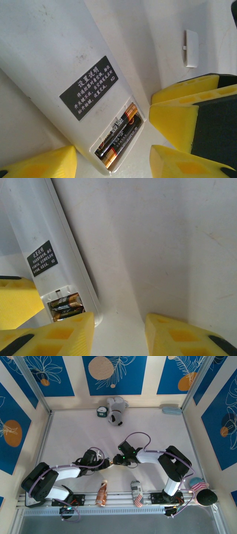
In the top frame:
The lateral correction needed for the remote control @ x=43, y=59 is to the left.
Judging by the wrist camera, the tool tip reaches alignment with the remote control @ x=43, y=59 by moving up.
